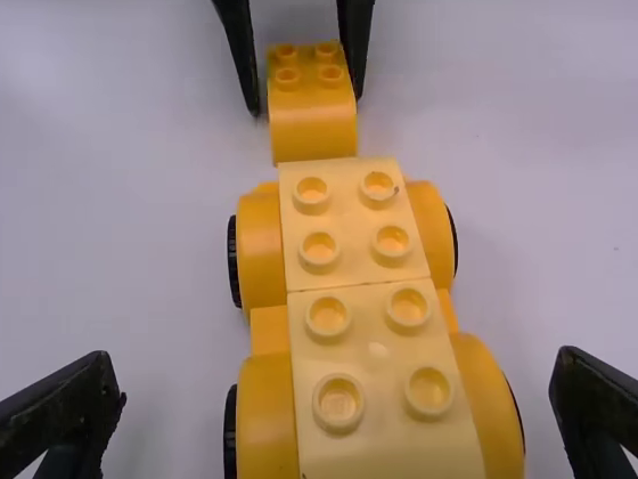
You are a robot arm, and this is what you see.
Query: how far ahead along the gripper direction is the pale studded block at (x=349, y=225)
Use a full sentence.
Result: The forward offset of the pale studded block at (x=349, y=225) from the gripper's fingertips along the gripper's pointing direction is 0.9 in.
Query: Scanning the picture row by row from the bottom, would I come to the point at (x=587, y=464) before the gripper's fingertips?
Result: Yes.
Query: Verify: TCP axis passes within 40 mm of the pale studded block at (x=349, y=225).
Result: Yes
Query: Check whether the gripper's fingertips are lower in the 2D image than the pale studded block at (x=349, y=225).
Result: Yes.
